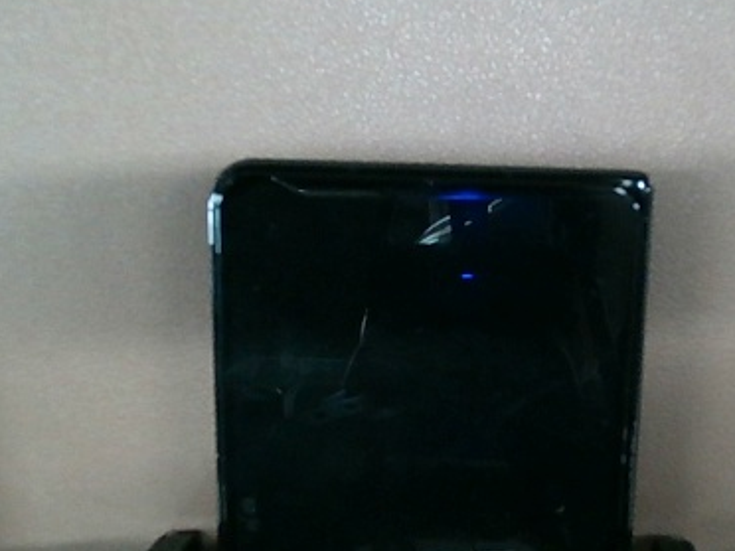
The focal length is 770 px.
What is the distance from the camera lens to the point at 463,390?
0.126 metres

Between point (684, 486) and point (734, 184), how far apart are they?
0.186 feet

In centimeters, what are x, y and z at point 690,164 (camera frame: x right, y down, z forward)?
(5.5, -1.9, 12.5)

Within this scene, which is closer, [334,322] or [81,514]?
[334,322]

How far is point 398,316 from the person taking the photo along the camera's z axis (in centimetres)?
12.5

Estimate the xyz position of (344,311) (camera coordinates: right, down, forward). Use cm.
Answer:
(-0.3, 0.6, 12.6)

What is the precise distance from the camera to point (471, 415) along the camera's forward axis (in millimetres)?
127

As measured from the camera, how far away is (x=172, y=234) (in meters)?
0.139

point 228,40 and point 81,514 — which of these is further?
point 81,514

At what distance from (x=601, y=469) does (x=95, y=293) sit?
0.307 ft

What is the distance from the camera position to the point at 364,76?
0.425 ft

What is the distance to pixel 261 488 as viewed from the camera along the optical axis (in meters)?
0.133

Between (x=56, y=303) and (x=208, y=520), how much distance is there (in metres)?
0.048

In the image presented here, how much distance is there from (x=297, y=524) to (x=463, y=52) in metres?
0.085

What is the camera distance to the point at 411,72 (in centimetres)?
12.8

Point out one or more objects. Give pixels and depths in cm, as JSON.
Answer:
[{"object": "long black phone", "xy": [431, 417], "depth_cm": 12.7}]

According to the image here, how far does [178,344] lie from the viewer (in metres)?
0.143
